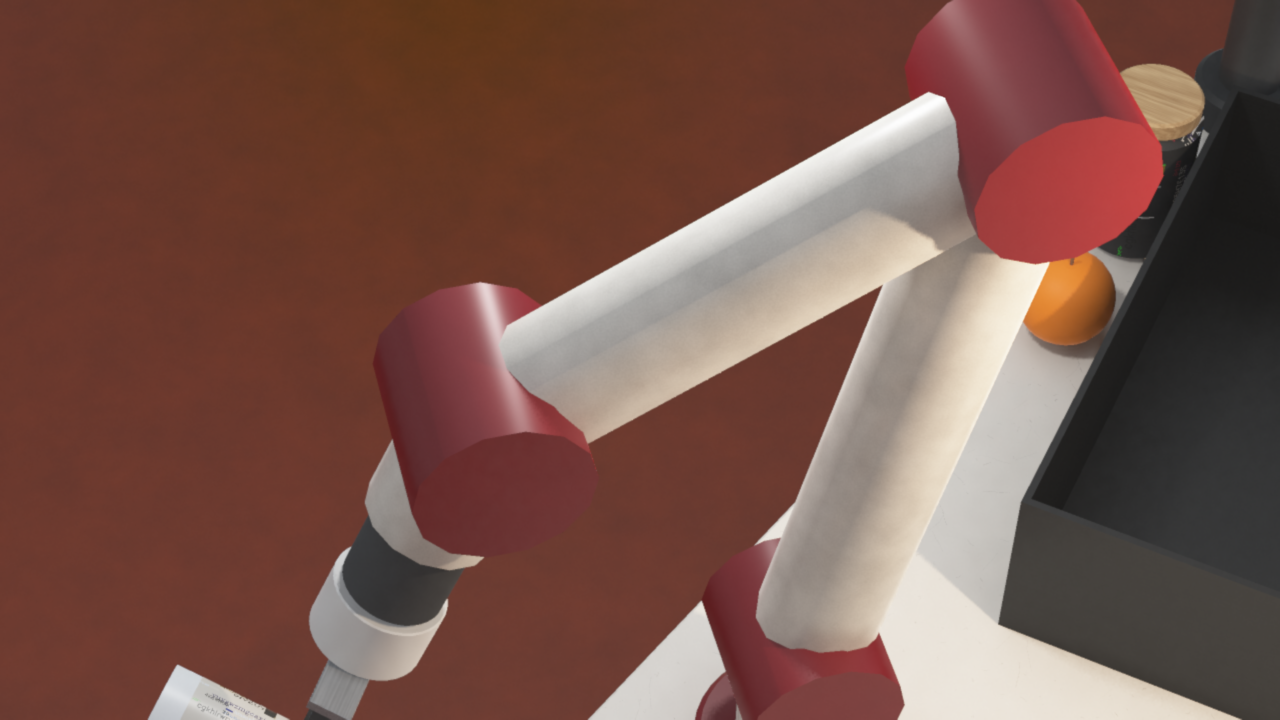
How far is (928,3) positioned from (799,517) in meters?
1.759

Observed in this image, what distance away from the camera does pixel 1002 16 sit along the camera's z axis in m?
1.165

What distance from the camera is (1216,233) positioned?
1.825m

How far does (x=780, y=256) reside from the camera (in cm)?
117.5

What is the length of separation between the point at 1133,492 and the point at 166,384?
1.245m

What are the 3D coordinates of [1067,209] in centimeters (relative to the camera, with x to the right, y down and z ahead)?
(18.9, -6.7, 116.1)

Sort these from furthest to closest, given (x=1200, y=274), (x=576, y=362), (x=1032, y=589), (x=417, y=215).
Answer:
(x=417, y=215), (x=1200, y=274), (x=1032, y=589), (x=576, y=362)

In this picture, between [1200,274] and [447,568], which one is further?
[1200,274]

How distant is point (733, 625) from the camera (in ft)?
4.706

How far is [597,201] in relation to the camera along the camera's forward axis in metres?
2.810

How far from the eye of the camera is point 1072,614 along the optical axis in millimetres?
1562

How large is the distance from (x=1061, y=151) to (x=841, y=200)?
0.101 m

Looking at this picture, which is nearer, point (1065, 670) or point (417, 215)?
point (1065, 670)

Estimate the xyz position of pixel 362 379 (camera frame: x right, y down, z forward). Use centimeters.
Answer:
(-27.9, 2.0, 263.7)

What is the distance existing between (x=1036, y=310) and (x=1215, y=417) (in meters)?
0.135

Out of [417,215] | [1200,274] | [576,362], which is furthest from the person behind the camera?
[417,215]

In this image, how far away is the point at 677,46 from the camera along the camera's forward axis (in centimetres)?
297.8

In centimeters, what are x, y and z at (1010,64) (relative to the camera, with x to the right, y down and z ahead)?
(16.2, -12.9, 114.8)

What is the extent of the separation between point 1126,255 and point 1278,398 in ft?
0.497

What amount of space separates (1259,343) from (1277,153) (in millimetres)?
130

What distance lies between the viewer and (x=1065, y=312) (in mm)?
1715

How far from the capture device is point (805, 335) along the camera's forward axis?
268.3cm

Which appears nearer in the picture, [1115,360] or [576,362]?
[576,362]
